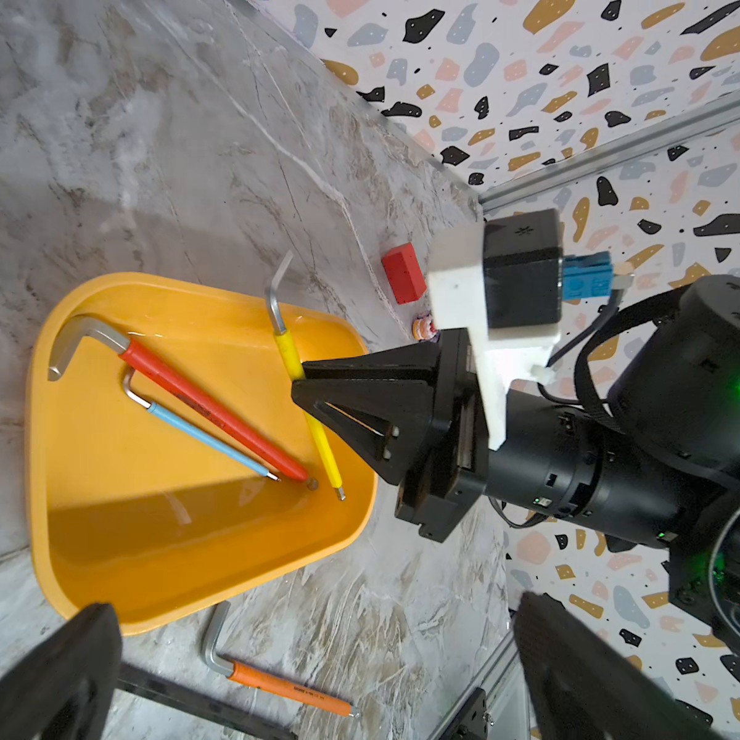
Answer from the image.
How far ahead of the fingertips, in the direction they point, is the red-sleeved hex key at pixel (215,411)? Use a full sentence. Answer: The forward offset of the red-sleeved hex key at pixel (215,411) from the gripper's fingertips along the gripper's axis is 0.186 m.
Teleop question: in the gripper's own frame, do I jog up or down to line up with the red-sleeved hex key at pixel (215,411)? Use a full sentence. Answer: To aim directly at the red-sleeved hex key at pixel (215,411), the end effector must shift, in its own frame, down.
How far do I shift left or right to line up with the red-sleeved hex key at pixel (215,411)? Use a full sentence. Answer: The arm's lateral step to align the jaws with the red-sleeved hex key at pixel (215,411) is 0.071 m left.
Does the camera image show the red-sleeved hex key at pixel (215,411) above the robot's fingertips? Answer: Yes.
